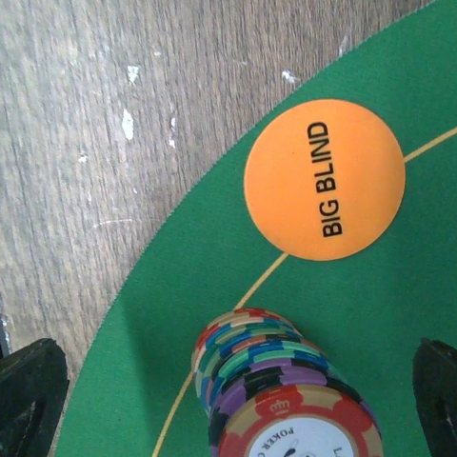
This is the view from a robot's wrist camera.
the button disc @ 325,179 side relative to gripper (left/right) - right
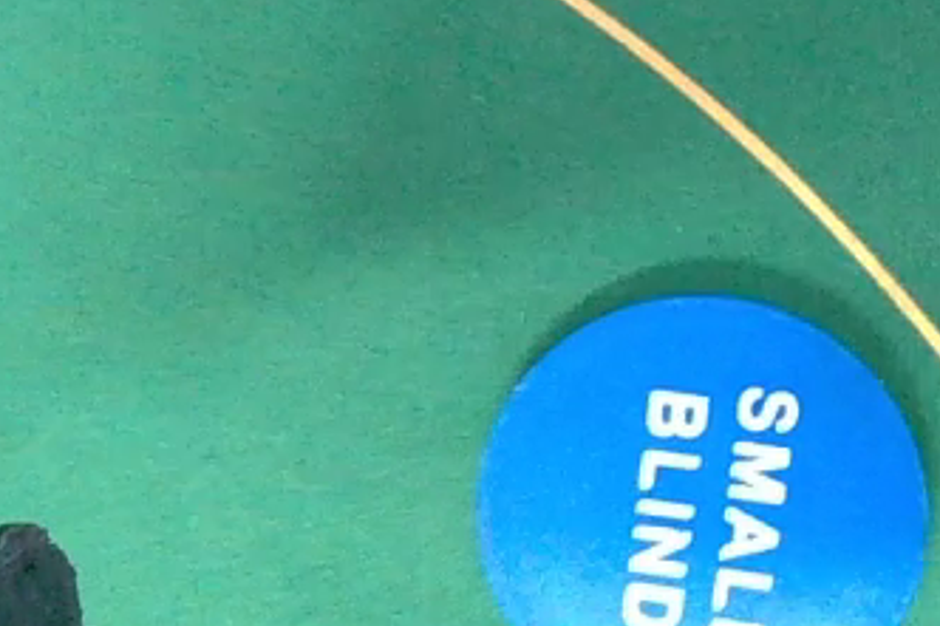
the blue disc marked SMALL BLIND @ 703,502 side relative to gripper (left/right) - right
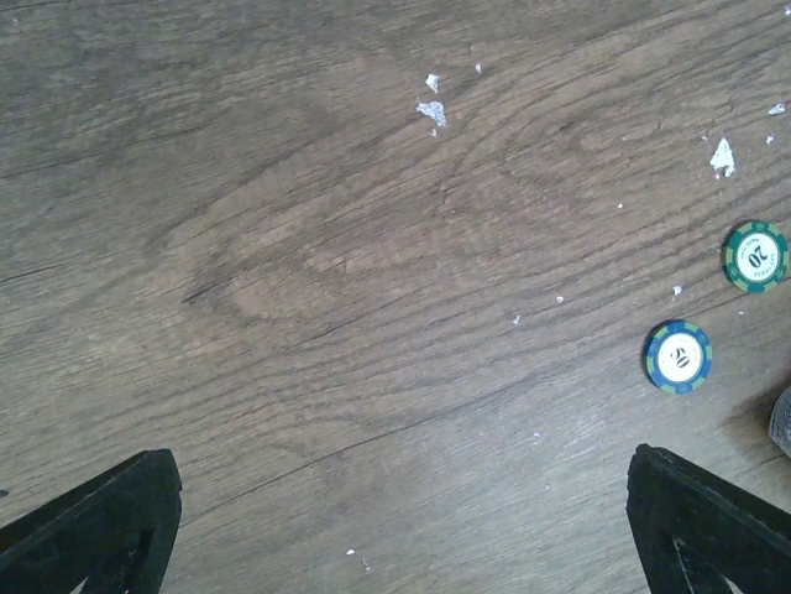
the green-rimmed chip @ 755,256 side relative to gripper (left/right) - right
